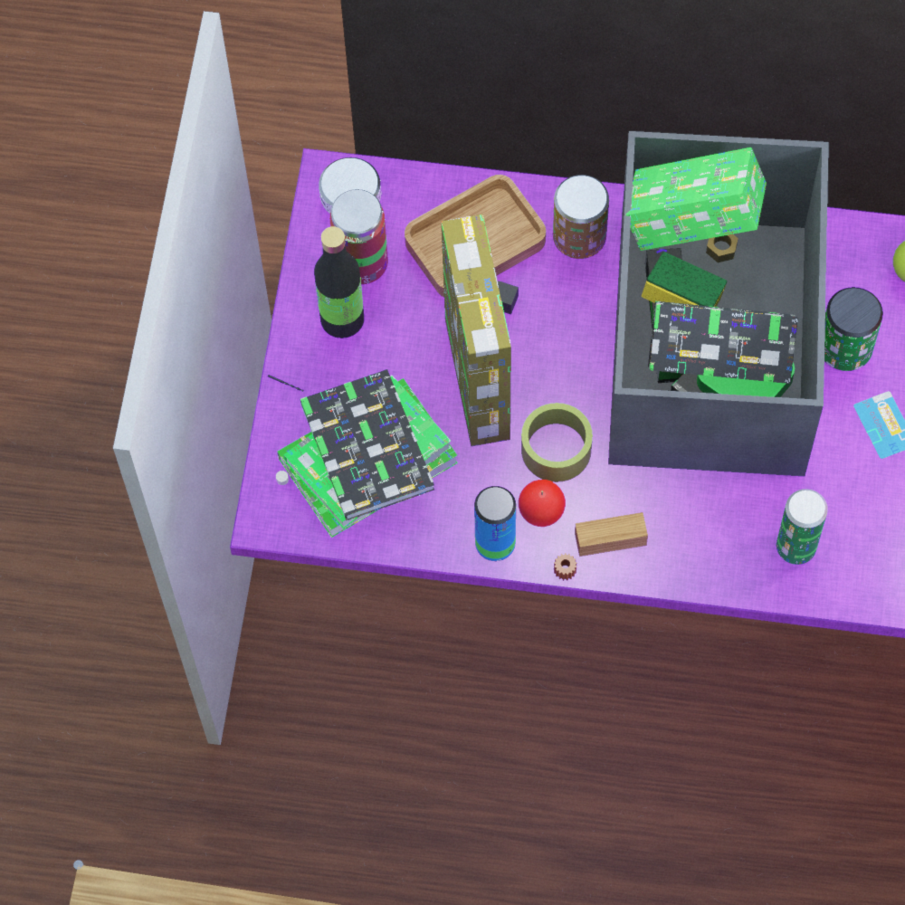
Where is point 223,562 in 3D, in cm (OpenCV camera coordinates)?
(-34.9, 16.7, 409.2)

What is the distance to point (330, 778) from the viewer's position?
427.0 centimetres

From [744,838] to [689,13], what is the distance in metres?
1.286

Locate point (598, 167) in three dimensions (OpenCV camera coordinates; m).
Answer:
(0.239, -0.465, 4.386)

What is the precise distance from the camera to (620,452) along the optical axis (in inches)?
138.40

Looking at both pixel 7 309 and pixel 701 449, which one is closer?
pixel 701 449

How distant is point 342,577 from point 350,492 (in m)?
0.950

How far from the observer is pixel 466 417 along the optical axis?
3554 mm

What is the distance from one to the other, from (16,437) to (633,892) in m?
1.285

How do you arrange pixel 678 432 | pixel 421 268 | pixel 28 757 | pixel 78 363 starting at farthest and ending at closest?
pixel 78 363, pixel 28 757, pixel 421 268, pixel 678 432

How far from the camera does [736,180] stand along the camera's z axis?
3.415 metres

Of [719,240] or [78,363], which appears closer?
[719,240]

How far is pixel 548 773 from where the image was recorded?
426.8cm

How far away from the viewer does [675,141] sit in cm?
350.8

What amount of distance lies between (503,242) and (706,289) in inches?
11.93

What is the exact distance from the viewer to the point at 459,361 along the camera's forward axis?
3504 mm

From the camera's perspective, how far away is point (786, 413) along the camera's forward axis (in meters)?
3.369

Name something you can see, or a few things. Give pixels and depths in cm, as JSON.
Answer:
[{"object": "tray", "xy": [502, 221], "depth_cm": 370.4}]
